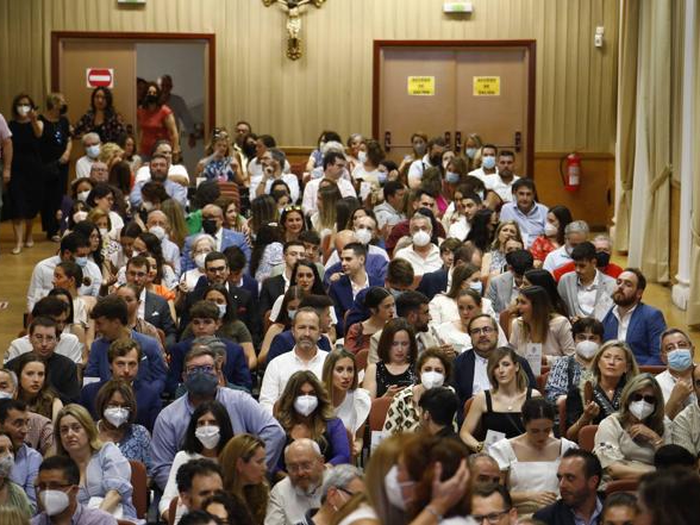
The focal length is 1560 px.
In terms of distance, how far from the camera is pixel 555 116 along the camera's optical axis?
20.1m

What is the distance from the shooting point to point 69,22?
65.2ft

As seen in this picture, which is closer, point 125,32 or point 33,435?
point 33,435

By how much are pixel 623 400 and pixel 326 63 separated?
42.1ft

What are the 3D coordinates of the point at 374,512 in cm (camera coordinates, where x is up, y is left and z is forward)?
(-72, -7, 449)

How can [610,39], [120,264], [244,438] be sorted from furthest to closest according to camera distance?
[610,39] → [120,264] → [244,438]

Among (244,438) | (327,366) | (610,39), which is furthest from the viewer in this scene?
(610,39)

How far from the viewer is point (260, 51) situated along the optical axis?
20.1 m

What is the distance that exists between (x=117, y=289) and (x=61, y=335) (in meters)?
0.66

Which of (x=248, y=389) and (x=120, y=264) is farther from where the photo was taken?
(x=120, y=264)

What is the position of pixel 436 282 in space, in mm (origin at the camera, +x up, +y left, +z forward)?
(-146, -623, 11277)

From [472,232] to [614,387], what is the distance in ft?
14.5

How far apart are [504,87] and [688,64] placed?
5.69m

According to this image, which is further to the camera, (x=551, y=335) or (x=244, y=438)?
(x=551, y=335)

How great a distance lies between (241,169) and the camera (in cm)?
1709

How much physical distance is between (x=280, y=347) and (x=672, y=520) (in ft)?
16.7

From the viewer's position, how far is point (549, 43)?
65.9ft

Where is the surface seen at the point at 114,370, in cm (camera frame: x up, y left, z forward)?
(-59, 127, 844)

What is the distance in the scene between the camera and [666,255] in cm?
1575

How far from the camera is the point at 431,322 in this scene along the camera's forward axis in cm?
1014

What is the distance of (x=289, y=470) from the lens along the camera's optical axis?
7041 mm

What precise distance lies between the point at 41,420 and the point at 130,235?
4.41 metres

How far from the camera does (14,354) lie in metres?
9.12
